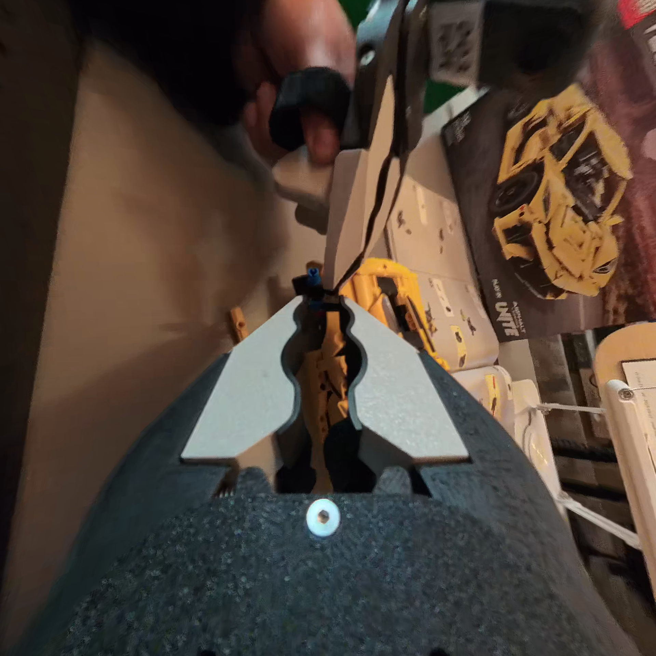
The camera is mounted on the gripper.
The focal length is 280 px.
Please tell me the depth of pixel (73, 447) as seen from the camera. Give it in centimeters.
around 13.0 centimeters

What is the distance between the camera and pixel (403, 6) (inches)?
around 5.1 inches

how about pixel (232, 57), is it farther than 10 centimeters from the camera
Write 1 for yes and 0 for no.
1

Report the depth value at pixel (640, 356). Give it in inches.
around 12.2 inches

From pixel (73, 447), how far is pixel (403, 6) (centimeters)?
around 26.0 centimeters

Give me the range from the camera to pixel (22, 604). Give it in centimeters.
around 11.1 centimeters

